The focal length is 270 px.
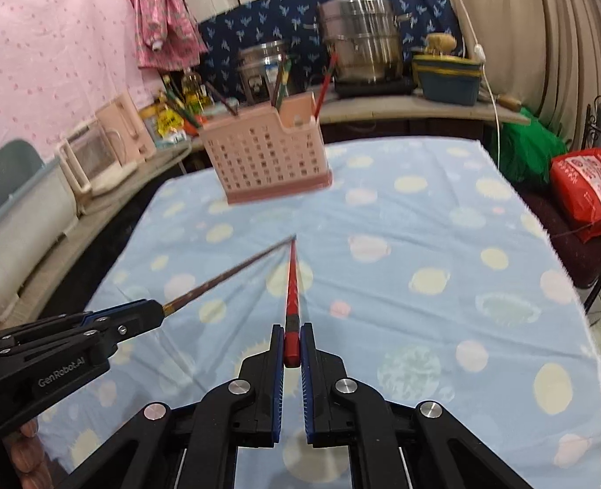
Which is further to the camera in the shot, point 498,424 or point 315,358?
point 498,424

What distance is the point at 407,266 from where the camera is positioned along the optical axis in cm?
26.8

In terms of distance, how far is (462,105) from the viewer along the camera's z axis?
24.67 inches

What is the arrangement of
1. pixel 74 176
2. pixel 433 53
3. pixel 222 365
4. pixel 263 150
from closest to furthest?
pixel 222 365 < pixel 263 150 < pixel 74 176 < pixel 433 53

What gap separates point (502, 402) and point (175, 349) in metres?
0.31

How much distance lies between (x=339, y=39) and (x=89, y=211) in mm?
883

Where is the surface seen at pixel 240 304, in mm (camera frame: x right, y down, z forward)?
(-64, 63, 284)

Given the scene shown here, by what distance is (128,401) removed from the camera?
0.684ft

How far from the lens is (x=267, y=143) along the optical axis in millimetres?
386

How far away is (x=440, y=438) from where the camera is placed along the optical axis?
0.154ft

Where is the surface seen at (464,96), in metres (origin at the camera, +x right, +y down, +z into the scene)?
(0.473, -0.438, 0.603)

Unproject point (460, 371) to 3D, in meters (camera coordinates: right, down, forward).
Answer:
(0.127, 0.096, 0.171)

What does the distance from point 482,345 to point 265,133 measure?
0.37 m

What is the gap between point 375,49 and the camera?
686 mm

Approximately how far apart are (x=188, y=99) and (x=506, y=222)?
119.9cm

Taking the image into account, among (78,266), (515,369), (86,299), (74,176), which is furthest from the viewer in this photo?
(86,299)

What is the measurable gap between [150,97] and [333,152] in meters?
1.05

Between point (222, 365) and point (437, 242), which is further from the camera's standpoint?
point (437, 242)

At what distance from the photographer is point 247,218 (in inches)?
16.35

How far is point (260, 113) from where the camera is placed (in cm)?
35.5

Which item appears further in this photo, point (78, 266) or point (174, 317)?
point (78, 266)

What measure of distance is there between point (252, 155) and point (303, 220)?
133 millimetres

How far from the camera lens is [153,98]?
40.42 inches
